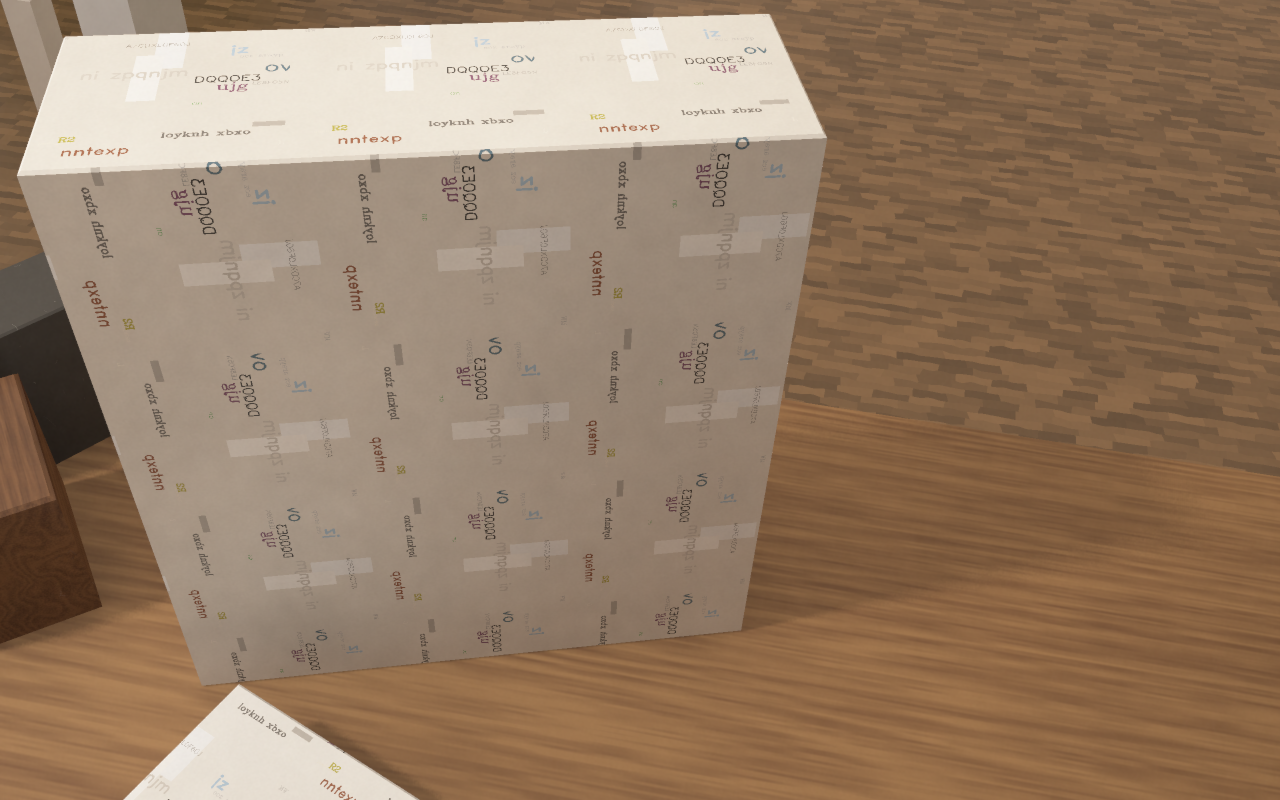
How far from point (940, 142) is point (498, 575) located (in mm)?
2091

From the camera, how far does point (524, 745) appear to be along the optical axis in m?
0.408

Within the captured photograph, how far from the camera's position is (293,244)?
0.299m

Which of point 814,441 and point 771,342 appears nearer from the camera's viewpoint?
point 771,342

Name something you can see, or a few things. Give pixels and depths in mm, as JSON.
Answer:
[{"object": "box", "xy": [435, 323], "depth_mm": 323}]

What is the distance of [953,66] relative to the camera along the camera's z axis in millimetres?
2532

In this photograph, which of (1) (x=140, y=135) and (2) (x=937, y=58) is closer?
(1) (x=140, y=135)

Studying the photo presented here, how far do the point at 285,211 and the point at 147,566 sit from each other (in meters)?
0.213

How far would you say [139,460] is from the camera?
0.341m

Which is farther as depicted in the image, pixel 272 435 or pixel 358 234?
pixel 272 435

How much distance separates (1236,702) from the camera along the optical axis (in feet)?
1.418

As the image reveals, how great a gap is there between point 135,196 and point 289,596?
15.3cm

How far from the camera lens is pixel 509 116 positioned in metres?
0.300

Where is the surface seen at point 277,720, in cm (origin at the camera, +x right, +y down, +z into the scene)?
(-10.9, 9.6, 37.6)

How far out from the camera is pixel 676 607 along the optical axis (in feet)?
1.402

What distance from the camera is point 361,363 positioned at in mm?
328

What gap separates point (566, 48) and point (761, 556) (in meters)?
0.218

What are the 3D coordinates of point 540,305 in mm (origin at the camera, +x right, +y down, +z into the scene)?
(-26, -24, 324)
